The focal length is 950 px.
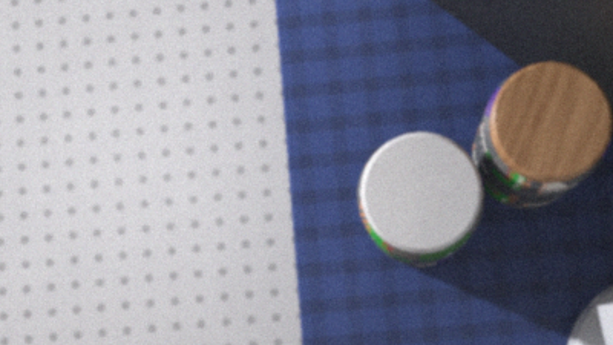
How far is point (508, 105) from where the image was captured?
524 mm

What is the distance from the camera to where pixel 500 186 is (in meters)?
0.58

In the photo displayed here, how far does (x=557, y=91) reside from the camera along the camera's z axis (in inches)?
20.55

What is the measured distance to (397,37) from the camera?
0.68m

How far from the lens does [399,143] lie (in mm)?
541

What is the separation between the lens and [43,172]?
1.45 metres

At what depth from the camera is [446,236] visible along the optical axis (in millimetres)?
531
